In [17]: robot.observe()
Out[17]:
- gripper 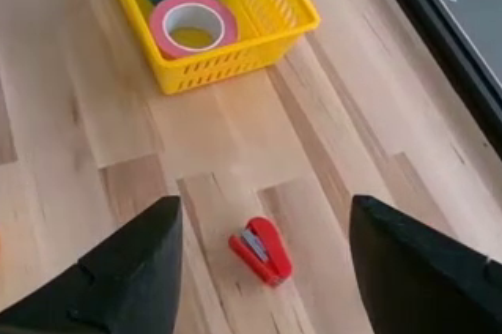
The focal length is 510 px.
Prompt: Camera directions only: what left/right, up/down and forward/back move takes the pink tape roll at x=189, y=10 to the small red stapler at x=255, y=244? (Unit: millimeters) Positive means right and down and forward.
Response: +42, +150, -61

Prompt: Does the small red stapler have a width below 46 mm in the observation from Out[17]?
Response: Yes.

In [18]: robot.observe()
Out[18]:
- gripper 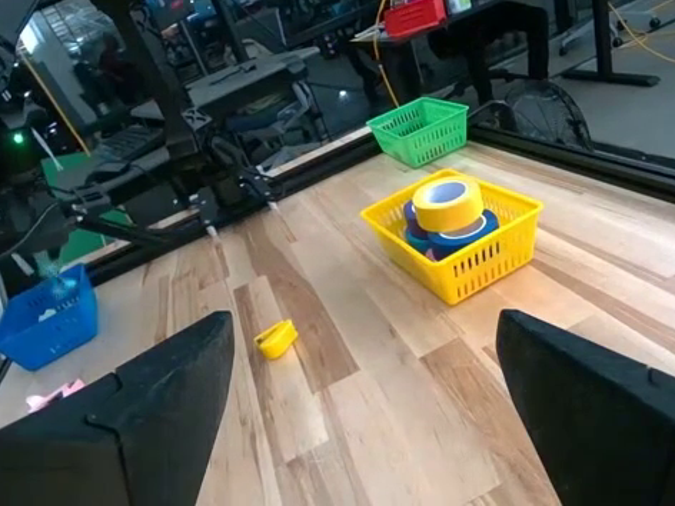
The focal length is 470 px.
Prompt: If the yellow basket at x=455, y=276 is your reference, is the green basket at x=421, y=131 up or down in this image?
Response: up

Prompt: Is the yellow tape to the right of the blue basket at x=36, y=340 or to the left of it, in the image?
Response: right

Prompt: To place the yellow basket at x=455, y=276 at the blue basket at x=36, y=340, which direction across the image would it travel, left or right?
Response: left

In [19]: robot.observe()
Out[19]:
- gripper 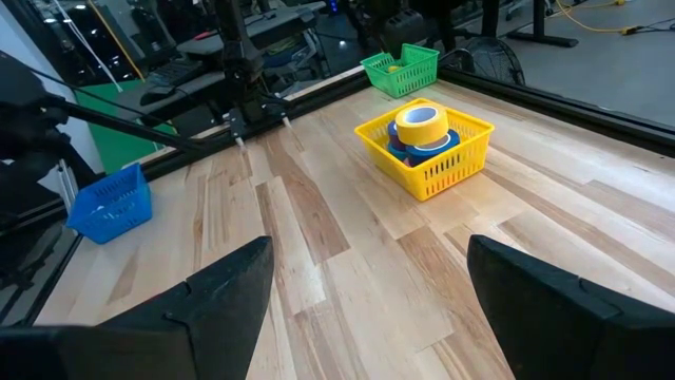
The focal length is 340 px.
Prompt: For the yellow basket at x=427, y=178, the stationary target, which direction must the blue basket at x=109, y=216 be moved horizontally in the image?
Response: right

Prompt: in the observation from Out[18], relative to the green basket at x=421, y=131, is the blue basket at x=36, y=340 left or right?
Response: left

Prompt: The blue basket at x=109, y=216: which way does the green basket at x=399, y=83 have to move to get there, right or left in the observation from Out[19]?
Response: left

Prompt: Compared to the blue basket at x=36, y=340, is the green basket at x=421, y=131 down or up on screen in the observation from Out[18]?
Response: up

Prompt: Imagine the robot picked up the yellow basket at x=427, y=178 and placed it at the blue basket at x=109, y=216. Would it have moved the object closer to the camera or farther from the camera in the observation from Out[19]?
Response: farther

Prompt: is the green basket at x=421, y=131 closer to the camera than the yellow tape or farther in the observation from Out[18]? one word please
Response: farther

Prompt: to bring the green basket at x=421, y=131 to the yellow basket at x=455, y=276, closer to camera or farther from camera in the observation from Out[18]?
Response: closer

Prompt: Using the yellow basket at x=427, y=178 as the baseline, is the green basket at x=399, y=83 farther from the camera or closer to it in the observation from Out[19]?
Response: farther

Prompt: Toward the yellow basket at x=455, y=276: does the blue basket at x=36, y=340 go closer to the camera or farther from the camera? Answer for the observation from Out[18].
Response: closer

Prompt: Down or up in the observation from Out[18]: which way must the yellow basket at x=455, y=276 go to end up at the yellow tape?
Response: up

